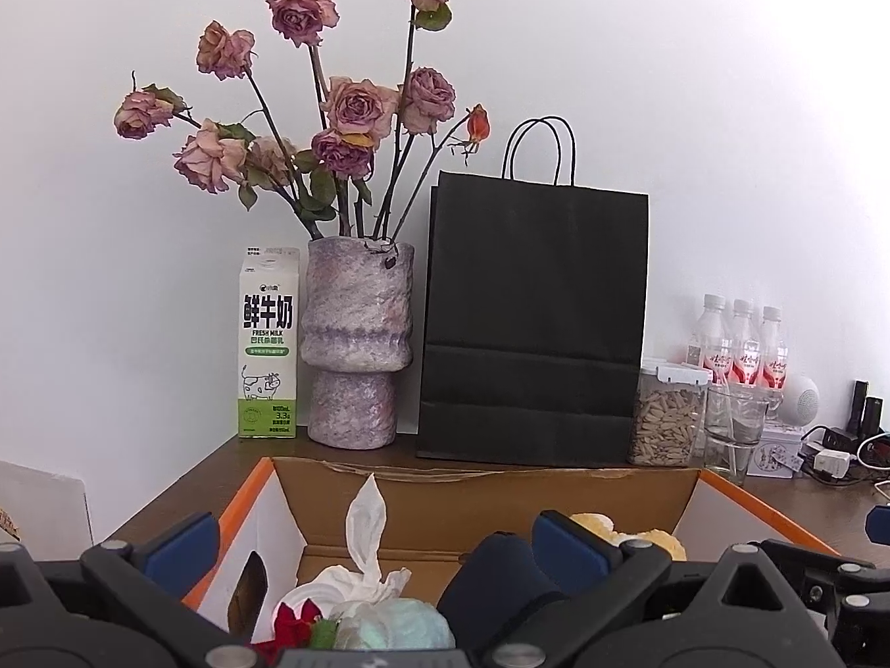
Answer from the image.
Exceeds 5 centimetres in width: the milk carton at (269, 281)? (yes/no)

Yes.

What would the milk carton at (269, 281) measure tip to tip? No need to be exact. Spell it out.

Twenty-three centimetres.

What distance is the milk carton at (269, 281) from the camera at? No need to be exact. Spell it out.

Fifty-six centimetres.

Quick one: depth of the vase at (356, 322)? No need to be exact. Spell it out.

Fifty-three centimetres.

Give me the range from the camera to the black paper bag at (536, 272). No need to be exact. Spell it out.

Fifty-two centimetres.

